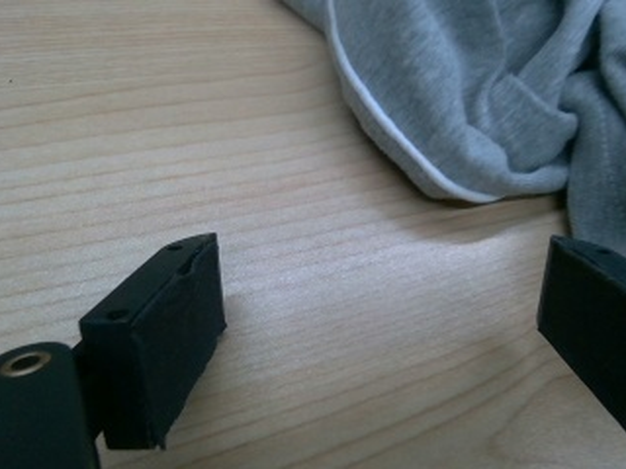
Query: the depth at the point at (415, 127)? I need it in inches.
Result: 4.5
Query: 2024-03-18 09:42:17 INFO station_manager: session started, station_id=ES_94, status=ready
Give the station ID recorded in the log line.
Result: ES_94
Query: Determine whether the point at (384, 288) is positioned farther from the camera than the point at (180, 358). Return a boolean.
Result: True
Query: Need depth of the grey cloth seen at (552, 108) from the camera. I need it in inches.
Result: 4.4
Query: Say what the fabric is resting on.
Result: On a light wood-grain surface.
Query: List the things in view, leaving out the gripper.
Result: A grey cloth with a pale edge and a light wood-grain surface are in view.
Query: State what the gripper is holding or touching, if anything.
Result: The gripper isn't holding anything; its jaws are open and empty.
